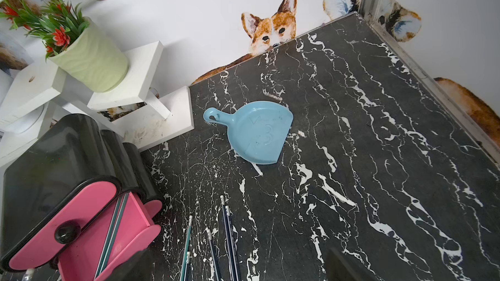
**Question:** Lateral offset, tool tip to the knob at [69, 230]? Tell me briefly.
**Answer:** That's 10.2 inches left.

**Question:** Tell me the along-axis distance from the gripper's tips to the knob at [69, 230]. Tell me briefly.
**Answer:** Roughly 5.5 inches ahead of the tips.

**Question:** How far in front of the tool tip does the blue dustpan sit along the approach axis, ignoring sideways offset? Tell me briefly.
**Answer:** About 13.7 inches along the axis.

**Question:** Is the pointing axis of your fingers within 2 inches of the blue dustpan? (Y/N)
**Answer:** N.

